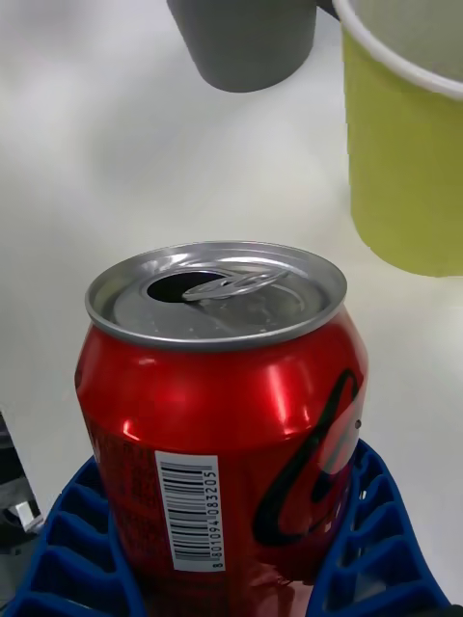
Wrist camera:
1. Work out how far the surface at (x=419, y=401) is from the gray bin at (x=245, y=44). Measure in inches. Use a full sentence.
distance from the surface at (x=419, y=401) to the gray bin at (x=245, y=44) is roughly 16.6 in
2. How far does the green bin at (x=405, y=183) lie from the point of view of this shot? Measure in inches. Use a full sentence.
The depth of the green bin at (x=405, y=183) is 10.1 in.
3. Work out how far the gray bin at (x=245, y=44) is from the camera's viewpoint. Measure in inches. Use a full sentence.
Relative to the camera, the gray bin at (x=245, y=44) sits at a depth of 16.7 in.
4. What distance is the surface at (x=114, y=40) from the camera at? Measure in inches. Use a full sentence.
Looking through the camera, the surface at (x=114, y=40) is about 23.6 in away.
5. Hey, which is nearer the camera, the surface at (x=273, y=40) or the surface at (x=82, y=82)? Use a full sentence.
Of the surface at (x=273, y=40) and the surface at (x=82, y=82), the lower depth value goes to the surface at (x=273, y=40).
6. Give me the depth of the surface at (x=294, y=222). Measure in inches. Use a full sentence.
Seen from the camera, the surface at (x=294, y=222) lies at a depth of 16.7 in.
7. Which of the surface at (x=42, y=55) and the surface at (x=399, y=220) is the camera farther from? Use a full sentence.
Checking the surface at (x=42, y=55) against the surface at (x=399, y=220), the farther from the camera turns out to be the surface at (x=42, y=55).
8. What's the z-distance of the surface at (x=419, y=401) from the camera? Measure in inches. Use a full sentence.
From the viewpoint of this photo, the surface at (x=419, y=401) is 13.3 in away.
